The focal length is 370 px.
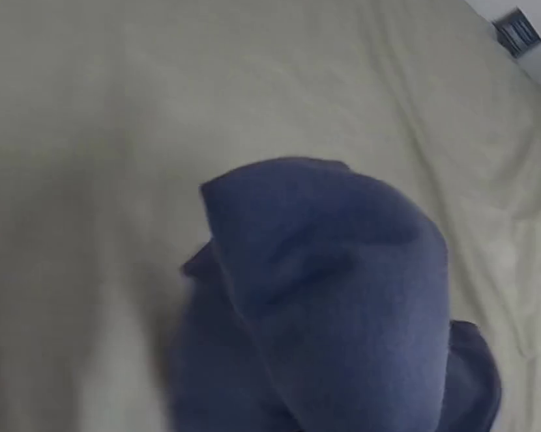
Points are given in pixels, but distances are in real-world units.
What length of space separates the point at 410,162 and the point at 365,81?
0.101 metres

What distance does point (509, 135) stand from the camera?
1.926ft

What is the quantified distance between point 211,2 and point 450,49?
47.6 cm

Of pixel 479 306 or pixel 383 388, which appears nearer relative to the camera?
pixel 383 388

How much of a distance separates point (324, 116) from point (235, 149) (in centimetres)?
10.1

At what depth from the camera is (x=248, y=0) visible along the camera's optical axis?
0.321 m

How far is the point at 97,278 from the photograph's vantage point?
18.7cm

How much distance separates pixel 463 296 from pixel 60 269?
362mm

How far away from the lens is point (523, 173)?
1.847 feet

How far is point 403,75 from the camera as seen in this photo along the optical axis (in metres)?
0.426

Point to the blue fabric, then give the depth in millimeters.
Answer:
[325,319], 80 millimeters

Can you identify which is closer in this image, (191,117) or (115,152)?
(115,152)

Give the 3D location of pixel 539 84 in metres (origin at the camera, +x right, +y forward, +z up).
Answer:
(0.901, 1.016, 0.510)

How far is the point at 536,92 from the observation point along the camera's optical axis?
91.5 cm

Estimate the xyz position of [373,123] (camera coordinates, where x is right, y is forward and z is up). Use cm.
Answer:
(9.8, 35.4, 9.5)

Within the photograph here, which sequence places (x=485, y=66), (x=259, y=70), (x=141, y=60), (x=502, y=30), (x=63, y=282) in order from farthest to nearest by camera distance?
(x=502, y=30) > (x=485, y=66) > (x=259, y=70) > (x=141, y=60) > (x=63, y=282)

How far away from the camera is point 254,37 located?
307 mm

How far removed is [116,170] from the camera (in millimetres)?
211
